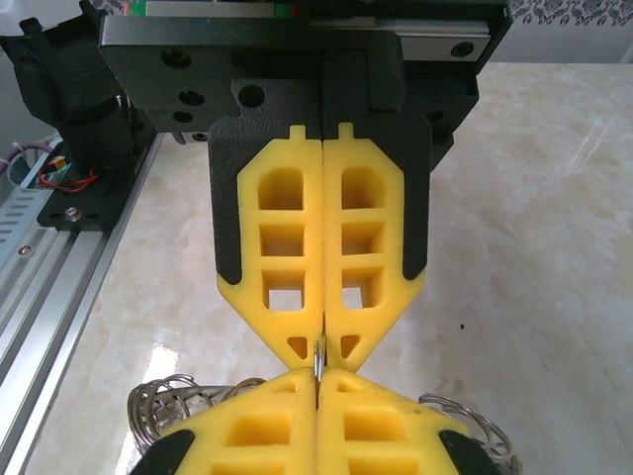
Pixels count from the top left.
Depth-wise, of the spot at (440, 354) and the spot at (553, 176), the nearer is the spot at (440, 354).
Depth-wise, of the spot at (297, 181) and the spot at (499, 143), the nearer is the spot at (297, 181).
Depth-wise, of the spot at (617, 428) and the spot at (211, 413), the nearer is the spot at (211, 413).
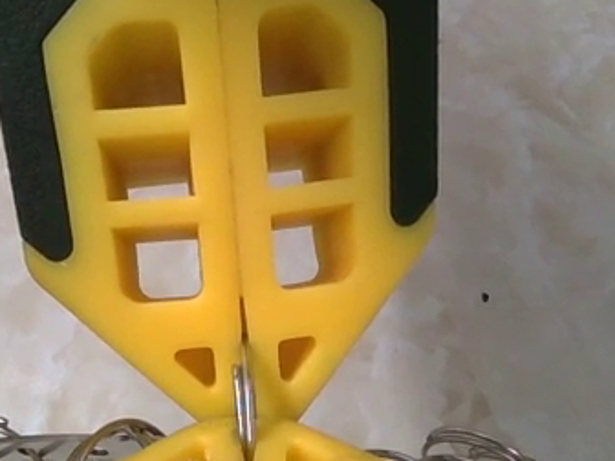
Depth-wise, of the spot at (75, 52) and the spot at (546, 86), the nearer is the spot at (75, 52).
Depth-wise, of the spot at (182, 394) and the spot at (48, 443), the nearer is the spot at (182, 394).
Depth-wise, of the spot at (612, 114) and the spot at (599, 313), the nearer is the spot at (599, 313).
